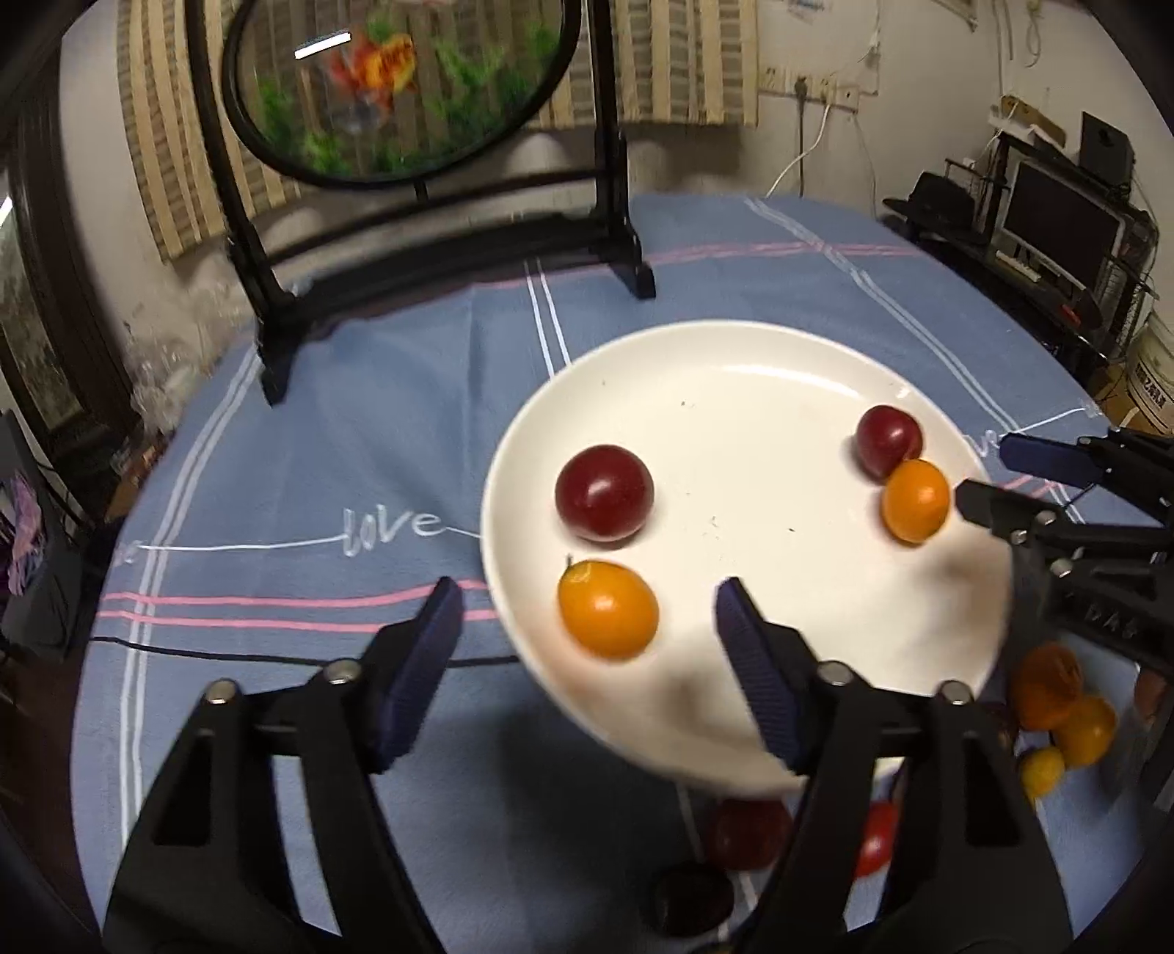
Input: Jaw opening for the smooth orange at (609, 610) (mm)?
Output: 40
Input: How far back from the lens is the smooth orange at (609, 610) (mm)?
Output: 150
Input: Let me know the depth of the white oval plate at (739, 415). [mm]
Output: 249
